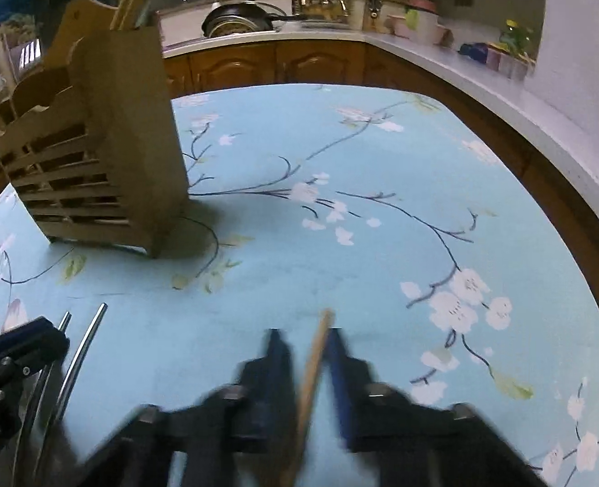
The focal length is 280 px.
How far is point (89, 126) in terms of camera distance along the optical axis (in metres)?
0.097

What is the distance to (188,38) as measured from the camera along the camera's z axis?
118.8cm

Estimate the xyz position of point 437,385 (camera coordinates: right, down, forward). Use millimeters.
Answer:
(63, 62, 103)

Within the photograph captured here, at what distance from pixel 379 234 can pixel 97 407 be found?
0.187 metres

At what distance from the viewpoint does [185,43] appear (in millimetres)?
1086

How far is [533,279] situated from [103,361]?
267mm

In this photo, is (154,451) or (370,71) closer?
(154,451)

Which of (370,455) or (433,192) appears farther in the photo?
(433,192)

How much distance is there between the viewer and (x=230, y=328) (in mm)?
127

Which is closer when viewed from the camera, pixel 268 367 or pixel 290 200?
pixel 268 367

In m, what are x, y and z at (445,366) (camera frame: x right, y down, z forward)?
(0.068, 0.056, 0.109)

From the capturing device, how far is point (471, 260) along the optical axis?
0.152m

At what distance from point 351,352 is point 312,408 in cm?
3.1

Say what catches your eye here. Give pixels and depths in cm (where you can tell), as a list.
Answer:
- wooden utensil handle (314, 364): 11.4 cm
- pan (241, 22)

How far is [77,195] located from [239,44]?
1070mm

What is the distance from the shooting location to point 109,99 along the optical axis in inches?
3.81

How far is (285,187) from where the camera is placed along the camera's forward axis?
0.201 metres

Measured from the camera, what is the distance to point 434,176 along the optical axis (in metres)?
0.214
